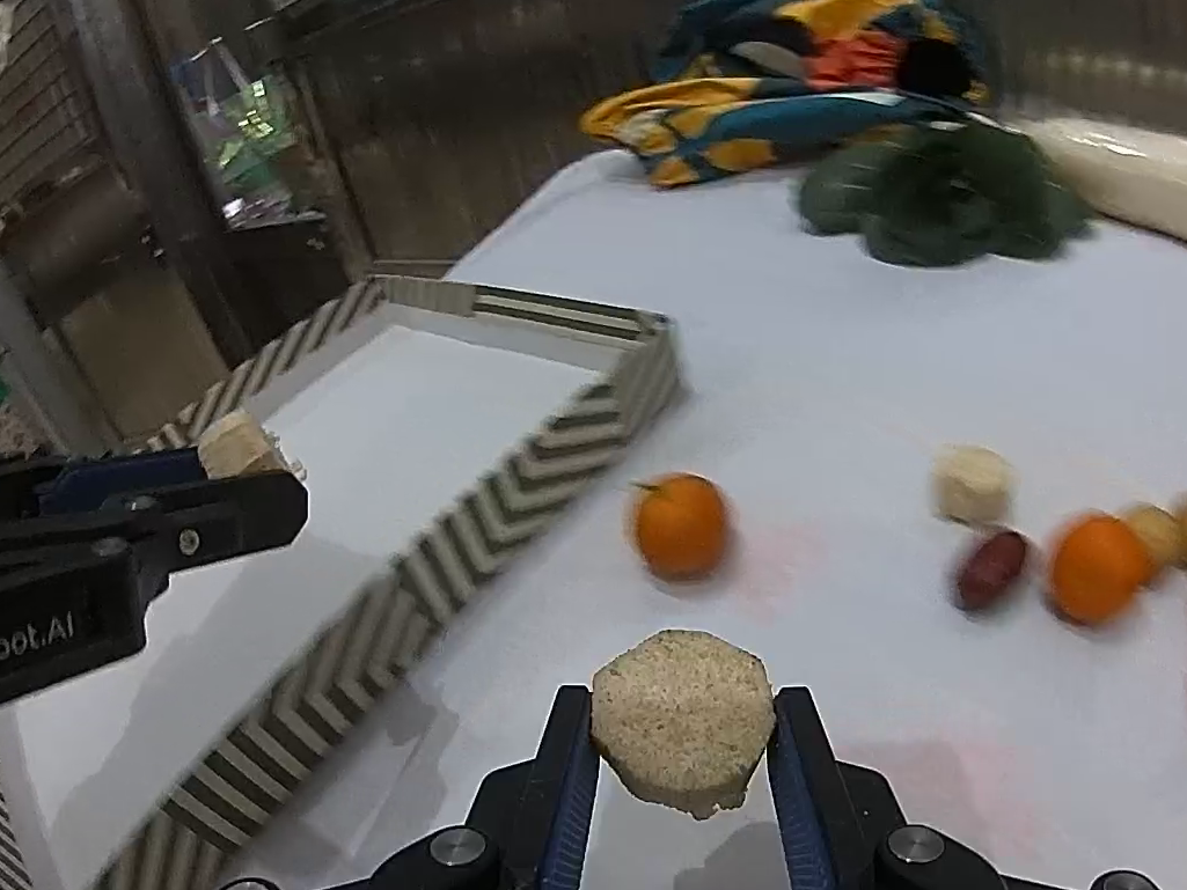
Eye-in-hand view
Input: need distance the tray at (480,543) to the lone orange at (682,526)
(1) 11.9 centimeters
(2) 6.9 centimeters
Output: 2
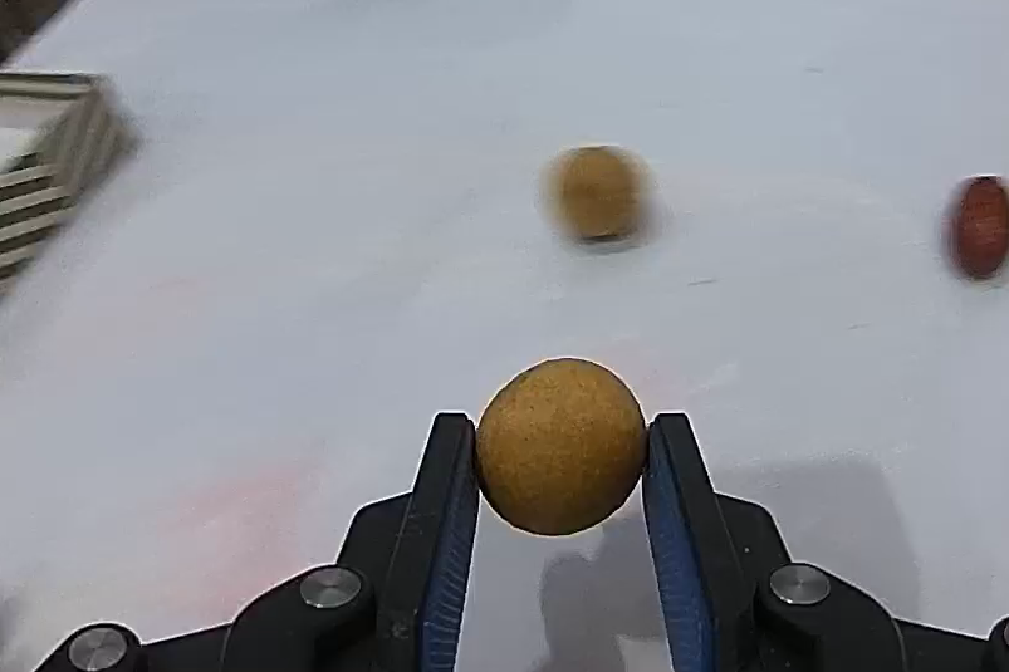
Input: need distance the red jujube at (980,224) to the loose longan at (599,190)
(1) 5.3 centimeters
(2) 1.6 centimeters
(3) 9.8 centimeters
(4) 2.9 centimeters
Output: 3
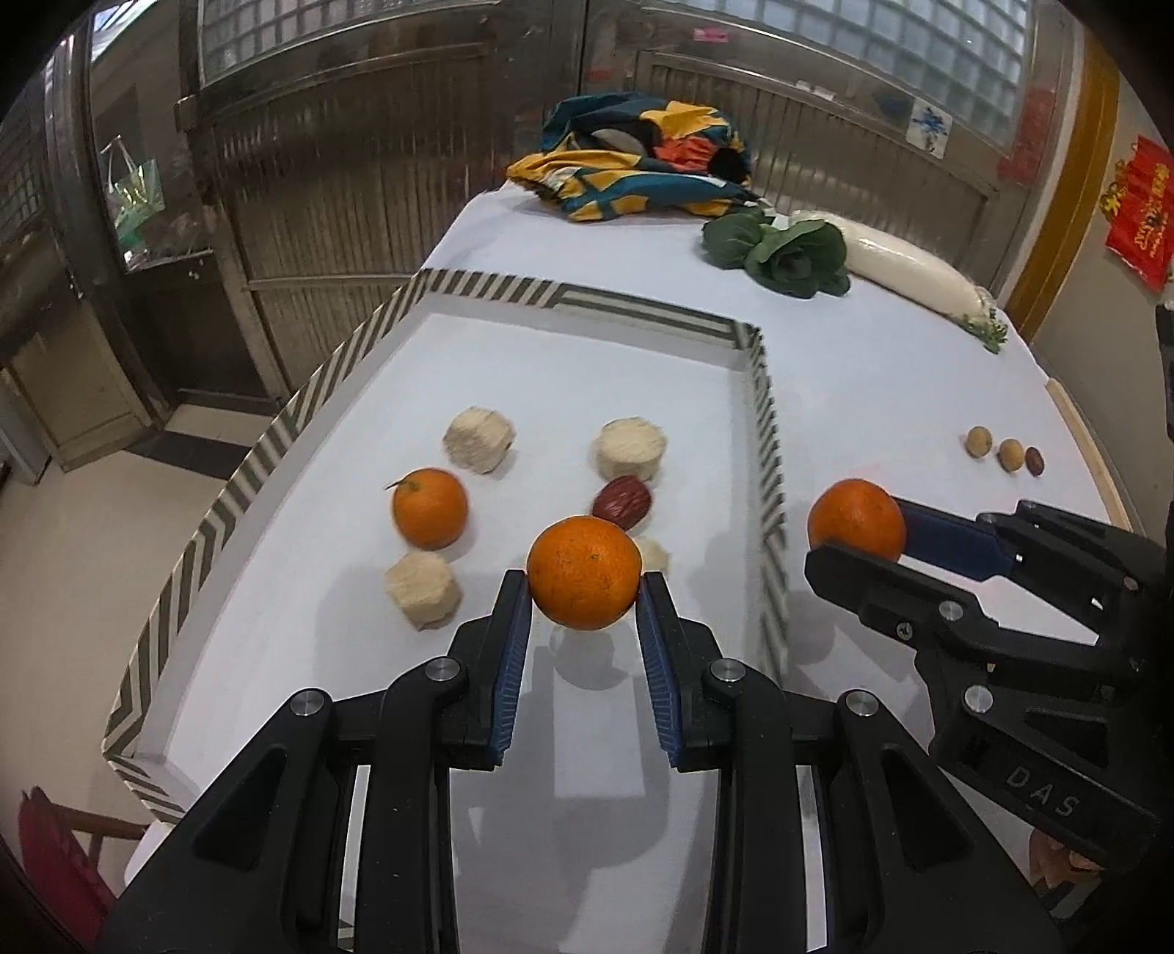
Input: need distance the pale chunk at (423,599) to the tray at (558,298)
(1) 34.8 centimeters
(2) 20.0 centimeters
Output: 2
